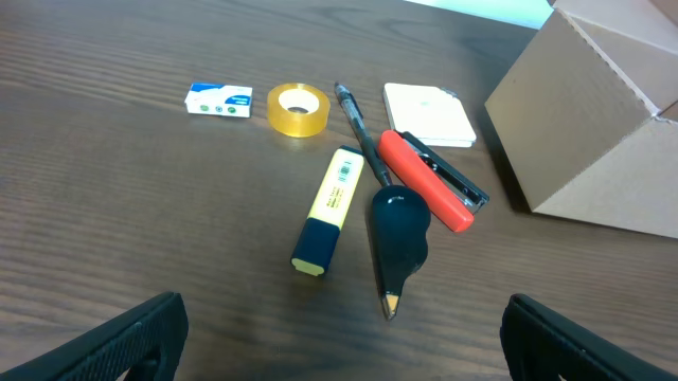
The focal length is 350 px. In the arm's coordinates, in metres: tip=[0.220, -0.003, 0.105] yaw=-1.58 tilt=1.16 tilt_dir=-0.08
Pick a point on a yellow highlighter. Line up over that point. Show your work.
Yellow highlighter: at (314, 250)
Where the gripper would land: below the image
Error right in the image ≈ 0.000 m
Error up in the image ≈ 0.077 m
Image right, in the arm's axes = (cos(yaw), sin(yaw)) = (cos(-1.58), sin(-1.58)) = (-0.009, -1.000)
Image up, in the arm's axes = (-sin(yaw), cos(yaw)) = (1.000, -0.009)
Move = error right × image right + error up × image up = 0.000 × (-0.009, -1.000) + 0.077 × (1.000, -0.009) = (0.077, -0.001) m
New position = tip + move = (0.220, -0.003) + (0.077, -0.001) = (0.297, -0.004) m
Length of the move = √(0.077² + (-0.001)²) = 0.077 m
Lined up before moving (within 0.02 m)? 0.077 ≥ 0.02, so no
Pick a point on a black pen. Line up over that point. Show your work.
Black pen: at (350, 105)
Where the gripper would land: below the image
Error right in the image ≈ 0.026 m
Error up in the image ≈ 0.239 m
Image right, in the arm's axes = (cos(yaw), sin(yaw)) = (cos(-1.58), sin(-1.58)) = (-0.009, -1.000)
Image up, in the arm's axes = (-sin(yaw), cos(yaw)) = (1.000, -0.009)
Move = error right × image right + error up × image up = 0.026 × (-0.009, -1.000) + 0.239 × (1.000, -0.009) = (0.239, -0.028) m
New position = tip + move = (0.220, -0.003) + (0.239, -0.028) = (0.459, -0.031) m
Length of the move = √(0.239² + (-0.028)²) = 0.241 m
Lined up before moving (within 0.02 m)? 0.241 ≥ 0.02, so no
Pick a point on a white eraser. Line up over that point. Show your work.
White eraser: at (213, 98)
Where the gripper would land: below the image
Error right in the image ≈ -0.095 m
Error up in the image ≈ 0.213 m
Image right, in the arm's axes = (cos(yaw), sin(yaw)) = (cos(-1.58), sin(-1.58)) = (-0.009, -1.000)
Image up, in the arm's axes = (-sin(yaw), cos(yaw)) = (1.000, -0.009)
Move = error right × image right + error up × image up = -0.095 × (-0.009, -1.000) + 0.213 × (1.000, -0.009) = (0.214, 0.093) m
New position = tip + move = (0.220, -0.003) + (0.214, 0.093) = (0.434, 0.090) m
Length of the move = √(0.214² + 0.093²) = 0.233 m
Lined up before moving (within 0.02 m)? 0.233 ≥ 0.02, so no
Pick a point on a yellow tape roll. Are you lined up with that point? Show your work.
Yellow tape roll: at (298, 102)
Where the gripper would land: below the image
Error right in the image ≈ -0.023 m
Error up in the image ≈ 0.227 m
Image right, in the arm's axes = (cos(yaw), sin(yaw)) = (cos(-1.58), sin(-1.58)) = (-0.009, -1.000)
Image up, in the arm's axes = (-sin(yaw), cos(yaw)) = (1.000, -0.009)
Move = error right × image right + error up × image up = -0.023 × (-0.009, -1.000) + 0.227 × (1.000, -0.009) = (0.227, 0.021) m
New position = tip + move = (0.220, -0.003) + (0.227, 0.021) = (0.447, 0.018) m
Length of the move = √(0.227² + 0.021²) = 0.228 m
Lined up (within 0.02 m)? 0.228 ≥ 0.02, so no
